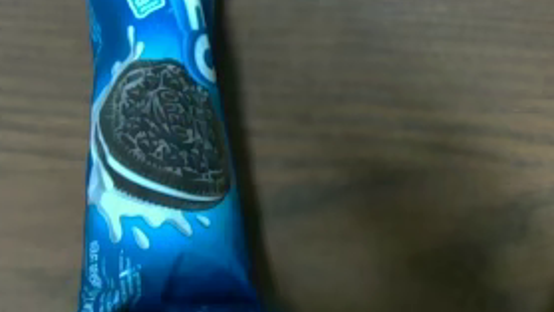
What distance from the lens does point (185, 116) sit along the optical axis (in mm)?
184

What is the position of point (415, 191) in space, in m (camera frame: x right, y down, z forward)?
(0.046, 0.012, 0.210)

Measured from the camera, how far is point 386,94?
226 millimetres

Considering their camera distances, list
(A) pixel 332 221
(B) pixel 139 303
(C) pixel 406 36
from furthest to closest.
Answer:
(C) pixel 406 36 → (A) pixel 332 221 → (B) pixel 139 303

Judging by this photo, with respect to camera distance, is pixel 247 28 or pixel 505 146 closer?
pixel 505 146

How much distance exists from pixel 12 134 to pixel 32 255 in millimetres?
44

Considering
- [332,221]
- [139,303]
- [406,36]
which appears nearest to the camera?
[139,303]

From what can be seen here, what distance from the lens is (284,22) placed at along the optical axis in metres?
0.242

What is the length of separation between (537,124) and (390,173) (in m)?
0.055

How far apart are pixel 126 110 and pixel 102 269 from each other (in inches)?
1.72

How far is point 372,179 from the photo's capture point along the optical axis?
0.701ft

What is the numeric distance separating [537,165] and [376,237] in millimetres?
61

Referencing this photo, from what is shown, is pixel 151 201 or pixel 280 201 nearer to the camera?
pixel 151 201

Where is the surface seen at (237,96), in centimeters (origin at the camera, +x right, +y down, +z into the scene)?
(-1.3, -2.1, 23.2)

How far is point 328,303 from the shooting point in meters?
0.199

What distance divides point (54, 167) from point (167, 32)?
66mm

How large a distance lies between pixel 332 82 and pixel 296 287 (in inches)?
2.89

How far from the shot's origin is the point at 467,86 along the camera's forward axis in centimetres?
22.3

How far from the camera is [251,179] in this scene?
0.219 meters

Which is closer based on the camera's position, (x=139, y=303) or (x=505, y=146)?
(x=139, y=303)

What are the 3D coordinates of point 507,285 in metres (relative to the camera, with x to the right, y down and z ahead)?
(0.073, 0.041, 0.194)

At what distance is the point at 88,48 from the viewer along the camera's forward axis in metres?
0.246

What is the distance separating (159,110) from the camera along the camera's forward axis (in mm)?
184
